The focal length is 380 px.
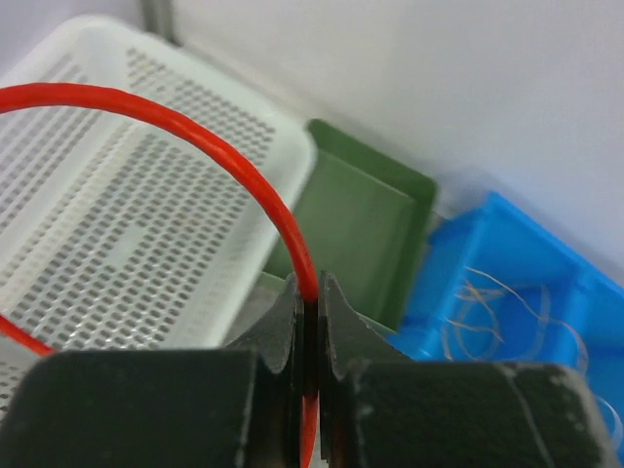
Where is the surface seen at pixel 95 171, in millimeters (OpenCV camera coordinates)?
(-243, -70, 413)

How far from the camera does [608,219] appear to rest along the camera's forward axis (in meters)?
0.445

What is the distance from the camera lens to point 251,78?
1.648 feet

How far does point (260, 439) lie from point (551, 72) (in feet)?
1.278

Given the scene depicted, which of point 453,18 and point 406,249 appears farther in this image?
point 406,249

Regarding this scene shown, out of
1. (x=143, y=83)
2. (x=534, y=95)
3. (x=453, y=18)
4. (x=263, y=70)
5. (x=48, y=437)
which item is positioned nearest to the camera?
(x=48, y=437)

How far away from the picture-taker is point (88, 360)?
0.033 m

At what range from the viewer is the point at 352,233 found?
0.485 meters

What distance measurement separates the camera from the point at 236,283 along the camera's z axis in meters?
0.329

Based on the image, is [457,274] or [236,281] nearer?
[236,281]

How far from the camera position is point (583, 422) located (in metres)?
0.030

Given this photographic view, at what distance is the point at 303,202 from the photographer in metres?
0.476

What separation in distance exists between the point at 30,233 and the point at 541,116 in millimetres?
520

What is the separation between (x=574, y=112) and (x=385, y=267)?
25.5 centimetres

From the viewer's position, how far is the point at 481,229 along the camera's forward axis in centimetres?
41.1

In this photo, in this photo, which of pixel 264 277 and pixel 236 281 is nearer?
pixel 236 281

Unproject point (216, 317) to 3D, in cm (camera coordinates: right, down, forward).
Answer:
(-8.5, 6.9, 32.1)

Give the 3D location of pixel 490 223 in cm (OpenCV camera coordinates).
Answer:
(20.5, -1.4, 44.9)

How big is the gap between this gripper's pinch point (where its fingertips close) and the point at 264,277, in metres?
0.241

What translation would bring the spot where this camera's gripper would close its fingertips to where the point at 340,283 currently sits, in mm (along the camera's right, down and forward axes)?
(30, 39, 314)

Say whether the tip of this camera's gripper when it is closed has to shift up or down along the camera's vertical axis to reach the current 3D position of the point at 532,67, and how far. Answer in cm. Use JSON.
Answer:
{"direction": "up", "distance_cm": 16.6}

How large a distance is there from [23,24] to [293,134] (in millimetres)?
240

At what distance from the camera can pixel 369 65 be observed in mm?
406

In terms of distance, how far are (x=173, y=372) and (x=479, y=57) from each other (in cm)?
39.1

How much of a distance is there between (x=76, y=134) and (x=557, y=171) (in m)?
0.522

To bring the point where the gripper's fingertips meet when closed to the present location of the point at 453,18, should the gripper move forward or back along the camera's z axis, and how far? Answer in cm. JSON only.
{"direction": "forward", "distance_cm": 17.4}

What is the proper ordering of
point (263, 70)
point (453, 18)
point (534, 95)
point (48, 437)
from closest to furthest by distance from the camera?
point (48, 437) → point (453, 18) → point (534, 95) → point (263, 70)
